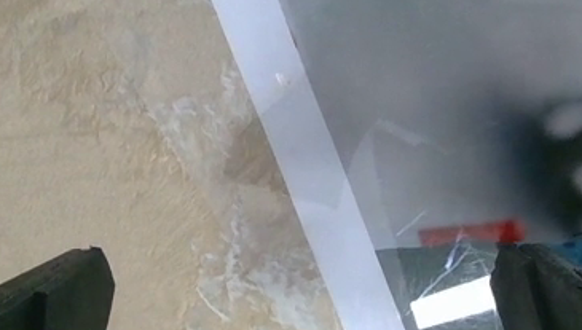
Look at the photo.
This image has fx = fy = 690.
Query: Estimate depth: the spot at (109, 53). A rough figure will do. Tell me briefly.
Result: 0.19 m or so.
Query: Range to the spot at (426, 230)? A rough figure will do. Tell me briefly.
Result: Roughly 0.16 m.
Query: What's the camera's distance to the spot at (244, 302)? A rough figure will do. Answer in a sentence.
Result: It's about 0.20 m away.
